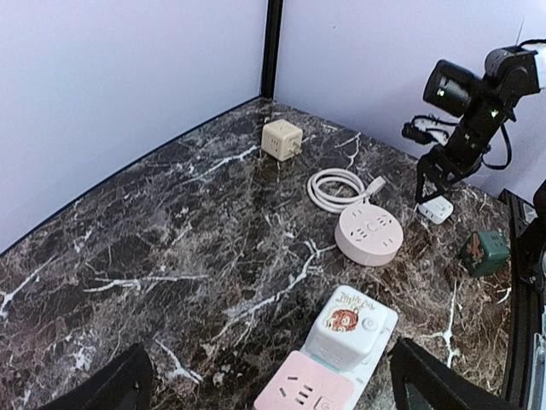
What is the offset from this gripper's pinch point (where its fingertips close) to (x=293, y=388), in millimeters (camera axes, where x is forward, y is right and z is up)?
(98, 17, -82)

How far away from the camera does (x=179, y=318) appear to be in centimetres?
31.3

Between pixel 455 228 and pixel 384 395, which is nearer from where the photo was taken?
pixel 384 395

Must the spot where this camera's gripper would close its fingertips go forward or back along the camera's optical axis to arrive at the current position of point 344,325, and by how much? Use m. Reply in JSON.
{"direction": "forward", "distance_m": 0.139}

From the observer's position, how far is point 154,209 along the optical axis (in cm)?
43.7

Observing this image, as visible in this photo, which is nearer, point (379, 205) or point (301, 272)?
point (301, 272)

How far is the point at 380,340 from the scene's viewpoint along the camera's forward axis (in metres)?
0.277

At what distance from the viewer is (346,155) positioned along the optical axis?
0.596m

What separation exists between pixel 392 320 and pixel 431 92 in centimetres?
30.1

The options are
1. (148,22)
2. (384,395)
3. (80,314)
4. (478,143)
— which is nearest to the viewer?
(384,395)

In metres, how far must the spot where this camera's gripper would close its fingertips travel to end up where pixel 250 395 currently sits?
0.216

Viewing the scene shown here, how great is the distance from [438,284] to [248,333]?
0.927ft

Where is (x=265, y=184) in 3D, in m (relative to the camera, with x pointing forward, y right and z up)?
(0.502, -0.001, 0.036)

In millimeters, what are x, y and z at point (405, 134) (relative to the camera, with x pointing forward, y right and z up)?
(459, 242, 124)

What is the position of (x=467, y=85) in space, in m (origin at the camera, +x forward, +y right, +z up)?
(0.307, 0.271, 0.162)

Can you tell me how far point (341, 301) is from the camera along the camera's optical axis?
249mm

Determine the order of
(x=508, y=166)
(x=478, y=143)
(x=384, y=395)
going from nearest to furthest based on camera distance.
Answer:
(x=384, y=395) < (x=478, y=143) < (x=508, y=166)

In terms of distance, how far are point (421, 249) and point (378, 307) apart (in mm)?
226

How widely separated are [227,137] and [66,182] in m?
0.339

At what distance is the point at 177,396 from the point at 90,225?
0.947 feet

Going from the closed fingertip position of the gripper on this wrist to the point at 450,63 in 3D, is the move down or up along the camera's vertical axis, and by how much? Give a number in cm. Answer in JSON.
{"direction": "up", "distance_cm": 24.7}

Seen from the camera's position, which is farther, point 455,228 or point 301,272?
point 455,228

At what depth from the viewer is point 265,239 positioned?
0.413 metres

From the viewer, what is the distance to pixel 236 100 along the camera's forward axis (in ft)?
2.484

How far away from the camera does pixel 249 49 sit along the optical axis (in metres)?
0.698

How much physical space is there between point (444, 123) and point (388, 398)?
42.1cm

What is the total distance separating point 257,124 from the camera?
2.171 ft
